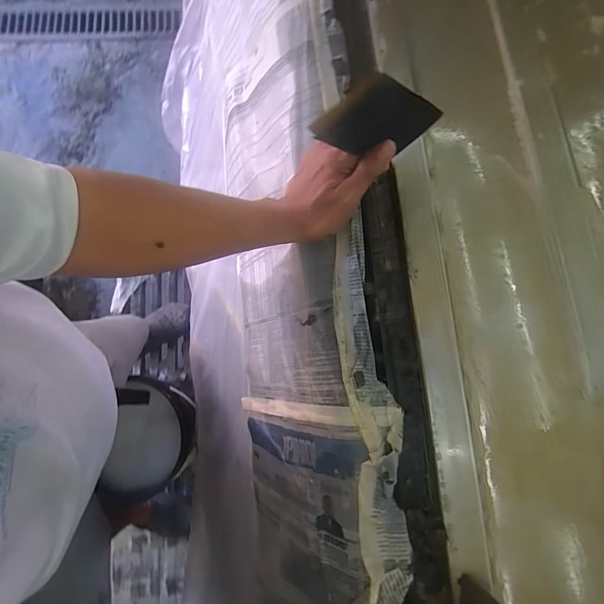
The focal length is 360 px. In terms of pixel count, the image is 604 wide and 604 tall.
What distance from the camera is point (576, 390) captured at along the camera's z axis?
34.8cm

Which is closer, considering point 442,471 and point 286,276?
point 442,471

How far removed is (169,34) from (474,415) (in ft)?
8.41

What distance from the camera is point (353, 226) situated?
37.0 centimetres

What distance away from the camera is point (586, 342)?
0.35 meters

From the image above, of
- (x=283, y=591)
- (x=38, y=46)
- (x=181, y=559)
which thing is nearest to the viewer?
(x=283, y=591)

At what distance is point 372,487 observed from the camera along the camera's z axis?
33.9 centimetres

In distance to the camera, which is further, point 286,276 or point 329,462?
point 286,276

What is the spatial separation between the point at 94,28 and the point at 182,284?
1.94 metres

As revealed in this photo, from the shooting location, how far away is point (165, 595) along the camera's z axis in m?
1.12

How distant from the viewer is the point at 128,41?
2.12 m

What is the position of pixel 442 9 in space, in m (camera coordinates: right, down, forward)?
(0.175, -0.364, 0.444)

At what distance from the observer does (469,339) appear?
364 millimetres

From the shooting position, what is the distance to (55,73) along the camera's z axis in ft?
6.92

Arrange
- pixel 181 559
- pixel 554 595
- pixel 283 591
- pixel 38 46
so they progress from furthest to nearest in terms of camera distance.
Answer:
pixel 38 46 > pixel 181 559 > pixel 283 591 > pixel 554 595

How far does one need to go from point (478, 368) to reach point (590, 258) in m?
0.16

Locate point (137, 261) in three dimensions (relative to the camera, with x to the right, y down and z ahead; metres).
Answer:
(-0.149, -0.037, 0.323)

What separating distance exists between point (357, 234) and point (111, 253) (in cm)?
23.2

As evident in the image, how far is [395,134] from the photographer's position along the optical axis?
0.32m

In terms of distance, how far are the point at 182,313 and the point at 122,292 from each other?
23.3 centimetres

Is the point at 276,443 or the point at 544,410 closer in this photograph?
the point at 544,410

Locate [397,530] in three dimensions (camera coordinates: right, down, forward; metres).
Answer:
(0.090, 0.214, 0.335)

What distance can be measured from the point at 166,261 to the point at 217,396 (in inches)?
19.85
